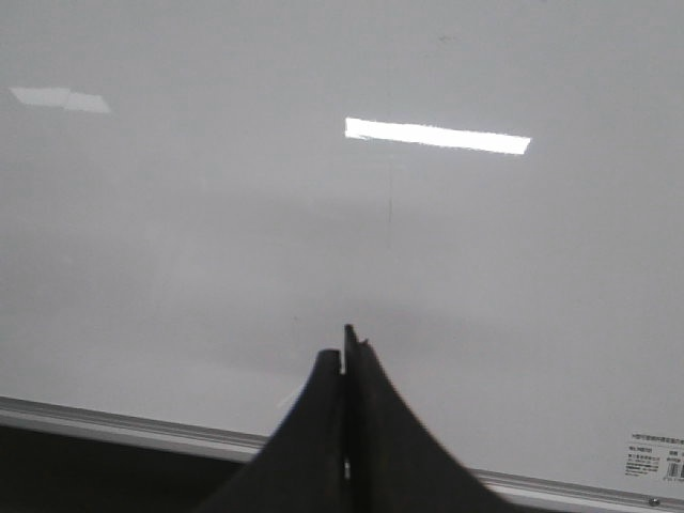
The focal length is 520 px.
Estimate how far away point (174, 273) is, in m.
0.33
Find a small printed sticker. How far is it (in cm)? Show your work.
Pixel: (654, 453)
Endpoints: (653, 478), (658, 436)
Size in pixels = sqrt((658 - 653)^2 + (478 - 436)^2) = 42 px
Real size: about 2.8 cm
Distance from the camera = focal length * real size / size in pixels = 520 * 2.8 / 42 = 34.7 cm
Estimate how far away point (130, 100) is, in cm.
31.6
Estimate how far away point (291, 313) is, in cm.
32.9
